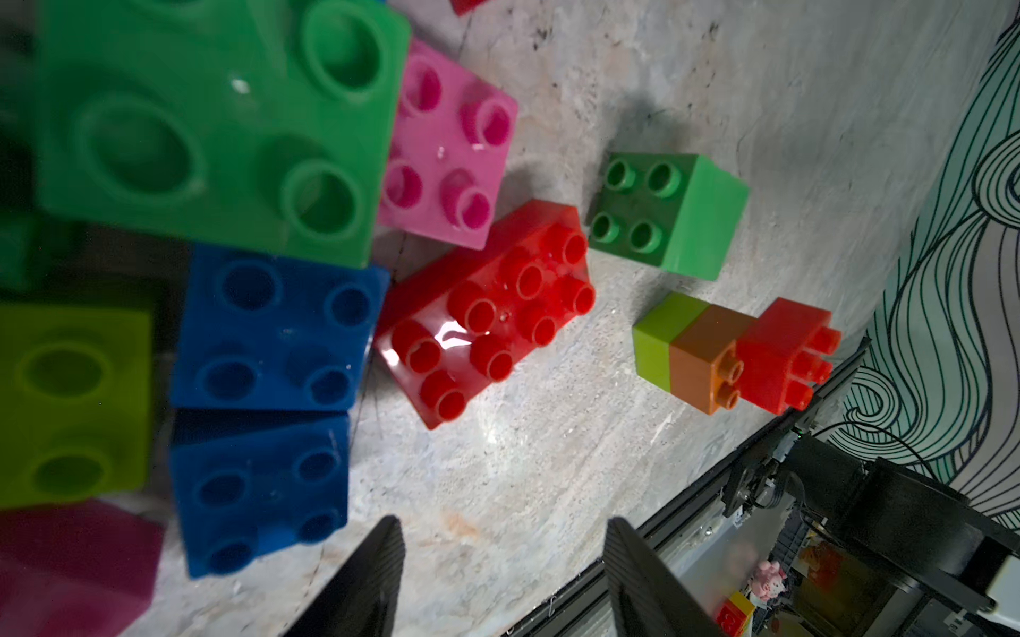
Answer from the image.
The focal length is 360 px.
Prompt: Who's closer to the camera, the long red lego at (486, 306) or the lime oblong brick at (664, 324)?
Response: The long red lego

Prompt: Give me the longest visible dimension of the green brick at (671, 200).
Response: 4.9 centimetres

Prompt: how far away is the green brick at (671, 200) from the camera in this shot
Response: 11.1 centimetres

